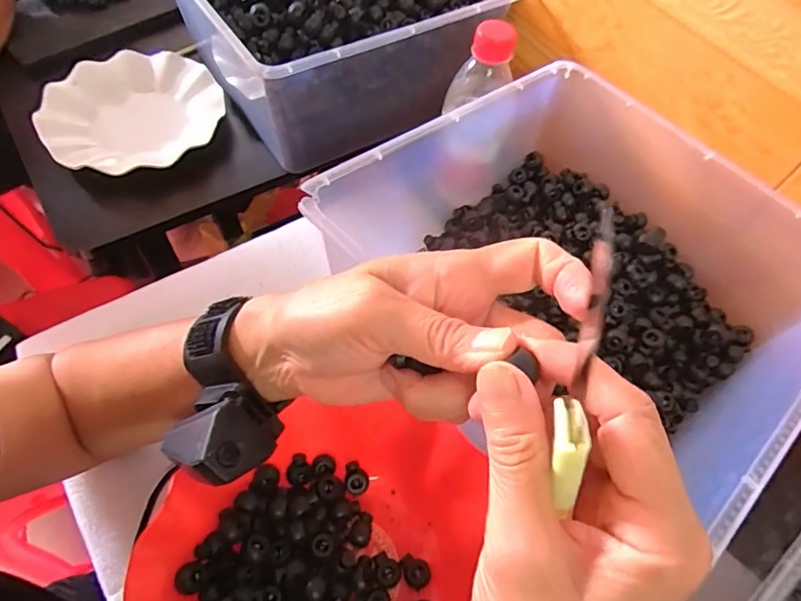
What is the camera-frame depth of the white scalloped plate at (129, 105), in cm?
56.0
